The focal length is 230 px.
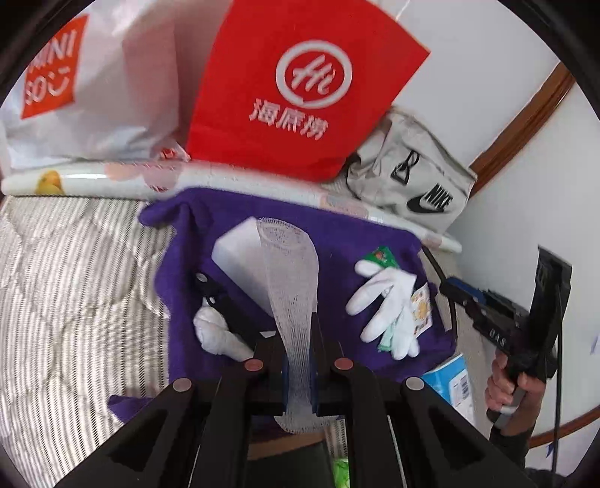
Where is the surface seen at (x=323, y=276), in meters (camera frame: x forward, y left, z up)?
(0.258, -0.030, -0.018)

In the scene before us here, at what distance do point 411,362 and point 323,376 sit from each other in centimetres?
21.4

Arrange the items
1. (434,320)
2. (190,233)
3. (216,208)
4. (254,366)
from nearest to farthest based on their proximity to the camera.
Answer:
(254,366)
(190,233)
(216,208)
(434,320)

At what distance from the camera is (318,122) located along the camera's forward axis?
0.248 meters

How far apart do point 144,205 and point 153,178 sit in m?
0.037

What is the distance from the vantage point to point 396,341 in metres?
0.235

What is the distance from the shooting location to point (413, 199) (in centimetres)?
35.8

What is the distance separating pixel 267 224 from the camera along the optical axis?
15.8 centimetres

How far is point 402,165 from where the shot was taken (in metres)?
0.325

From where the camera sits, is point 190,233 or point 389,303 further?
point 389,303

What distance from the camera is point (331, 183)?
0.382 meters

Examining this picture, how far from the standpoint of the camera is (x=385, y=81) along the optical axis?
201mm

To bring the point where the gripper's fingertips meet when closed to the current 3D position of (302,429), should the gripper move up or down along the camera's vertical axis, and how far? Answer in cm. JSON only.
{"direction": "down", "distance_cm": 5.4}

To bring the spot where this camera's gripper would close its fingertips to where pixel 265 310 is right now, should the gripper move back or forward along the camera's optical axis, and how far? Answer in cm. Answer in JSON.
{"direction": "forward", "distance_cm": 6.9}

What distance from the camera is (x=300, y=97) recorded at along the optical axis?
8.40 inches

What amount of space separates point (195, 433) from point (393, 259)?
32.4 cm

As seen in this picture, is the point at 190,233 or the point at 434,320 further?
the point at 434,320

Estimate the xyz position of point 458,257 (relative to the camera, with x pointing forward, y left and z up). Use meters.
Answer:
(0.609, -0.519, 0.010)

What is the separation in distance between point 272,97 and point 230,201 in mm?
130

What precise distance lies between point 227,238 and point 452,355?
11.82 inches

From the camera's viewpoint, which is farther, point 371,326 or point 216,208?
point 371,326

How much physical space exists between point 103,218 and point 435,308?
17.40 inches

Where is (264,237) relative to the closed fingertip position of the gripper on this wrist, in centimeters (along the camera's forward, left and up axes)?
(1.9, 2.1, 5.0)

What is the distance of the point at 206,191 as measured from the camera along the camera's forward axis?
0.198 m

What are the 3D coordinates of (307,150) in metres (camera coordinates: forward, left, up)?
(0.284, -0.015, 0.147)

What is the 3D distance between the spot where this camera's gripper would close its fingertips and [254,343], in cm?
6.1

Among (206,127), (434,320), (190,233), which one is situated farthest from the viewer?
(434,320)
